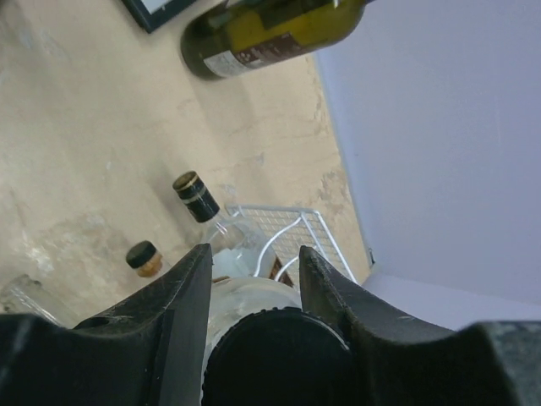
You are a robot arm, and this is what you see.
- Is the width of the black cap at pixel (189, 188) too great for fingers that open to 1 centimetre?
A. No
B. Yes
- B.
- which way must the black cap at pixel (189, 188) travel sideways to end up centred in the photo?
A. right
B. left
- A.
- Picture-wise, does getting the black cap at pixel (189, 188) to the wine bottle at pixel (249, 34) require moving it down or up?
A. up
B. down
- A.
